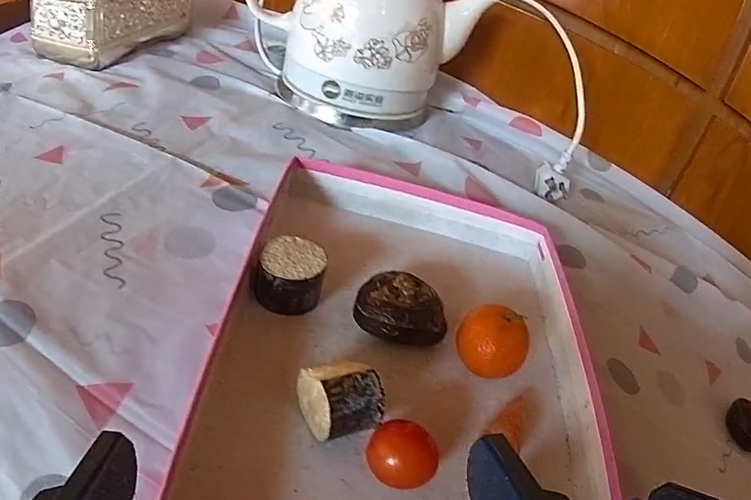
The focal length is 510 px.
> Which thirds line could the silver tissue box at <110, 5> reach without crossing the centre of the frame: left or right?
left
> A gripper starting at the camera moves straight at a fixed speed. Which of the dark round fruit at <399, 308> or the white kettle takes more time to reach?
the white kettle
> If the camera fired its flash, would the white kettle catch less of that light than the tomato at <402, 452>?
yes
